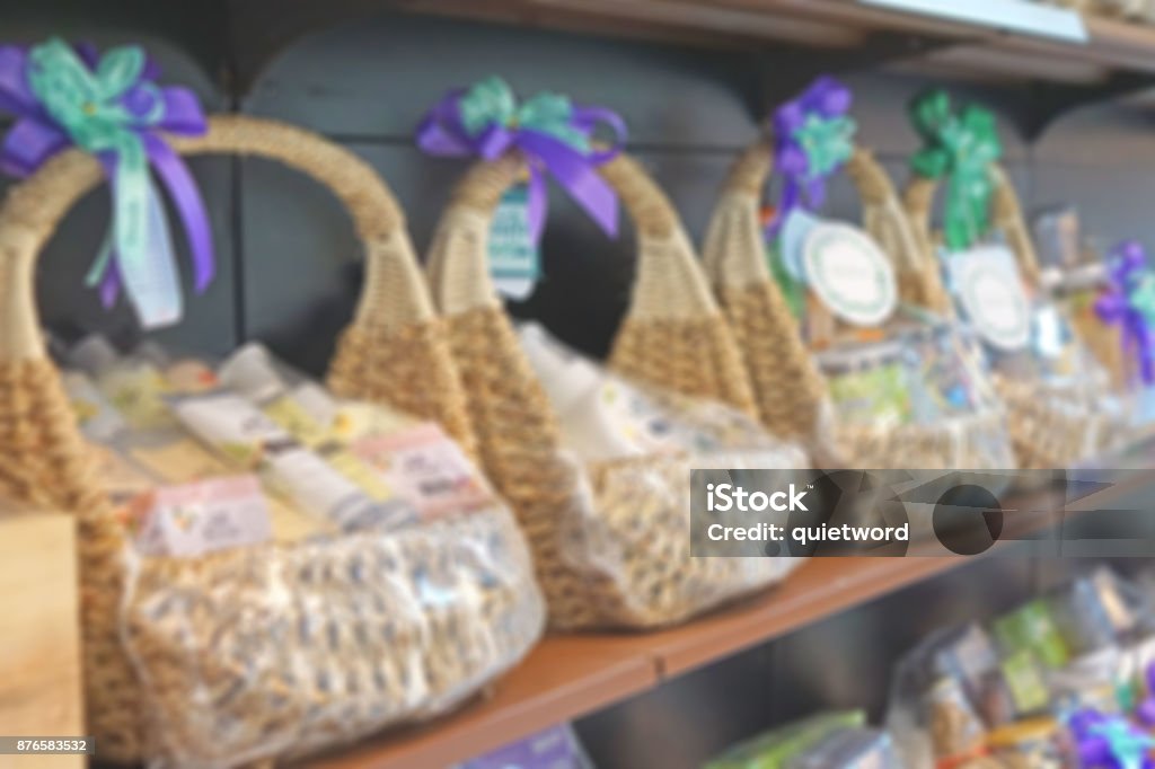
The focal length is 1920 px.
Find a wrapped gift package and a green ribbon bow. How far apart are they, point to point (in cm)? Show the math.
Wrapped gift package: pixel (847, 318), depth ≈ 153.2 cm
Green ribbon bow: pixel (104, 132), depth ≈ 112.3 cm
Offset across the image ≈ 50.1 cm
Depth offset = 153.2 - 112.3 = 40.9 cm
Distance = √(offset across the image² + depth offset²) = √(50.1² + 40.9²) = 64.7 cm
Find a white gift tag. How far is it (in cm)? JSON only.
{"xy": [513, 246], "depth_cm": 142.0}
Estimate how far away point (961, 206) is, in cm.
177.3
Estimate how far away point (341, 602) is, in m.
1.092
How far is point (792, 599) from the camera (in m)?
1.405
